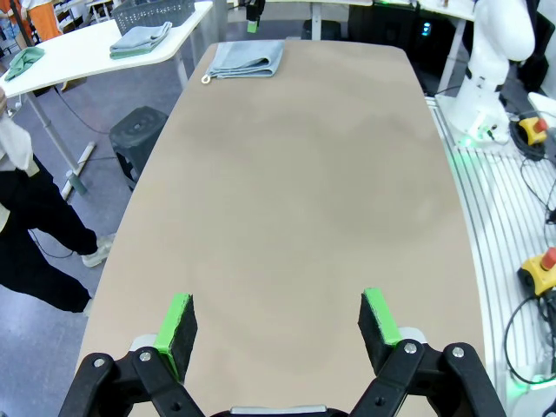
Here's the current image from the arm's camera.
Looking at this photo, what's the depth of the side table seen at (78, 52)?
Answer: 103.4 centimetres
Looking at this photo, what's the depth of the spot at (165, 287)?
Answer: 44.4 centimetres
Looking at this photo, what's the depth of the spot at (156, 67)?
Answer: 253.5 centimetres
